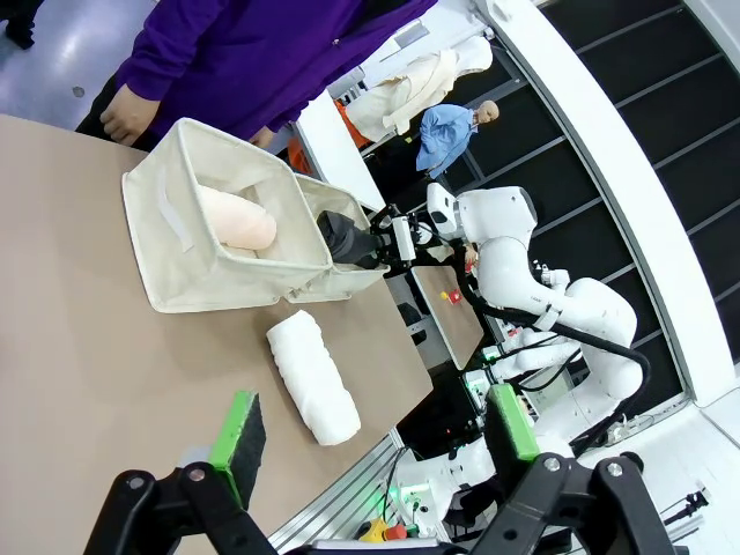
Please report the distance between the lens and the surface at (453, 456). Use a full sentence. The depth of the surface at (453, 456) is 1.03 meters.
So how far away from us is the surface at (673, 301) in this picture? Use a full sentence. The estimated depth of the surface at (673, 301) from the camera is 3.40 meters.
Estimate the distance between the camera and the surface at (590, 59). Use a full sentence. From the look of it, the surface at (590, 59) is 3.66 meters from the camera.
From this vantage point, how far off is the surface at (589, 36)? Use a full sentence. The surface at (589, 36) sits 3.65 meters from the camera.
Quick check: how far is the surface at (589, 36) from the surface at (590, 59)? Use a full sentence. In the real scene, the surface at (589, 36) and the surface at (590, 59) are separated by 0.32 meters, point to point.
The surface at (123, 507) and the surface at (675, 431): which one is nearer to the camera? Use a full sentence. From the camera's viewpoint, the closer of the surface at (123, 507) and the surface at (675, 431) is the surface at (123, 507).
